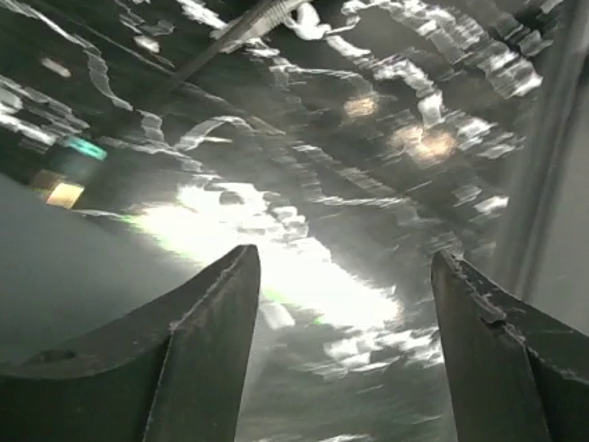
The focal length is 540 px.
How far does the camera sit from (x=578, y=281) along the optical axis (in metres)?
0.39

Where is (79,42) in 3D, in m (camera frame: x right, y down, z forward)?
(-0.116, -0.097, 0.301)

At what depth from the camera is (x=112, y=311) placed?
0.27 metres

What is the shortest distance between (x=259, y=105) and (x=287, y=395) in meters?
0.17

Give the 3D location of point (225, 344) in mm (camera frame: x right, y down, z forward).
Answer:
(-14, 26, 117)

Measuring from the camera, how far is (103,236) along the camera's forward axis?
272 millimetres

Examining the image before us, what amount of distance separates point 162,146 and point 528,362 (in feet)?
0.87

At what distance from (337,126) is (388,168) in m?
0.04

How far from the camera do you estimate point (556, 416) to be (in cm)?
6.1

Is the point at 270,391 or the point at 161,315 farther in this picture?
the point at 270,391

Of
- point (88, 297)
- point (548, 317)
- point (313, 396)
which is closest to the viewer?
point (548, 317)

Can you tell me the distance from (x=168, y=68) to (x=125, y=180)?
0.227 feet

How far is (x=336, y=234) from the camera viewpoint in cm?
33.5

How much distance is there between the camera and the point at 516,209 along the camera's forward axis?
381 millimetres

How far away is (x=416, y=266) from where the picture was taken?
0.35 meters

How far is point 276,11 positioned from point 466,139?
15.7 cm

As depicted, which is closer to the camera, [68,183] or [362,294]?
[68,183]

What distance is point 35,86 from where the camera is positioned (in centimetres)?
29.2

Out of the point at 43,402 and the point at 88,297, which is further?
the point at 88,297

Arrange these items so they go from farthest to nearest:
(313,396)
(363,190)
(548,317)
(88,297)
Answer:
(363,190)
(313,396)
(88,297)
(548,317)

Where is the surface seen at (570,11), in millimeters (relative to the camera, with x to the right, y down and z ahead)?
(230, -175, 420)

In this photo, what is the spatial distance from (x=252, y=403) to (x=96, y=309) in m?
0.10

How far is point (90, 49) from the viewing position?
0.30m
